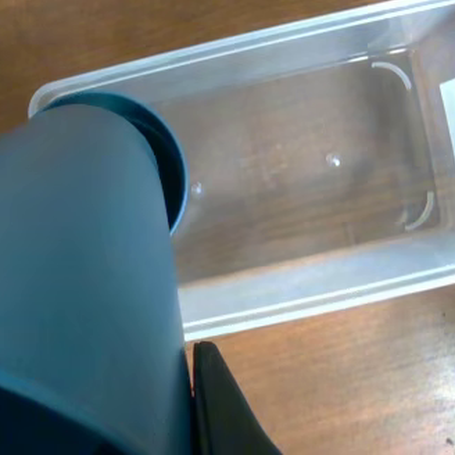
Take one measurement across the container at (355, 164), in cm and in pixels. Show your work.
Real size: about 18.7 cm
Edges: (265, 30), (328, 311)
Size in the image = sqrt((328 - 265)^2 + (311 - 30)^2) = 288 px
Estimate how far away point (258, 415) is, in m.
0.403
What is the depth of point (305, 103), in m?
0.386
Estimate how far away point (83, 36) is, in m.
0.389
